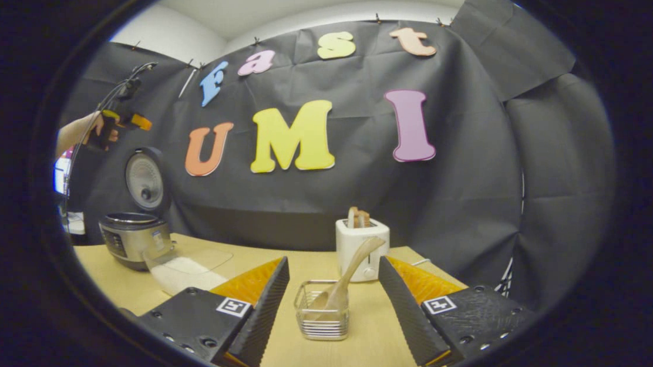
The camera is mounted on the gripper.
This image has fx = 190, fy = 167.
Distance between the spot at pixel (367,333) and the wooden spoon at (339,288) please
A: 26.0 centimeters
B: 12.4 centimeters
B: 12.4 centimeters
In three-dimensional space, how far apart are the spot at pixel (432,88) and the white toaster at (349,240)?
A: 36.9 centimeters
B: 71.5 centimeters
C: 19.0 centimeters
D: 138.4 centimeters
B: 71.5 centimeters
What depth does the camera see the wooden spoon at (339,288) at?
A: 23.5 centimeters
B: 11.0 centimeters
A: 23.5 centimeters
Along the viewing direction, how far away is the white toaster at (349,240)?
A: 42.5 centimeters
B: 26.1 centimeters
A: 42.5 centimeters
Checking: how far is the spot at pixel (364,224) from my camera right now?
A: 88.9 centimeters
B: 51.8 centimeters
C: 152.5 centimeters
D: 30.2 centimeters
B: 51.8 centimeters
